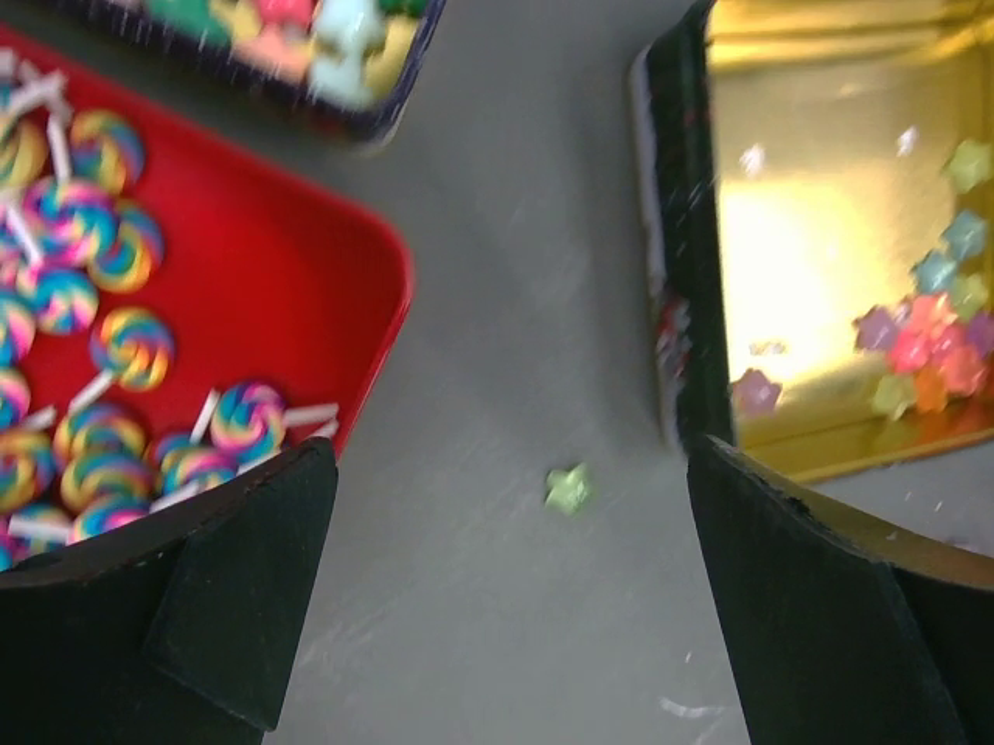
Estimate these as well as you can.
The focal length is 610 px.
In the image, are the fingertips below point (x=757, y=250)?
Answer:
yes
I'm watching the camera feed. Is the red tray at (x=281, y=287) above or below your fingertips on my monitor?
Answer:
above
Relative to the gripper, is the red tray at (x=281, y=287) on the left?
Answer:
yes
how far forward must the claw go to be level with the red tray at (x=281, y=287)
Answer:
7.8 centimeters
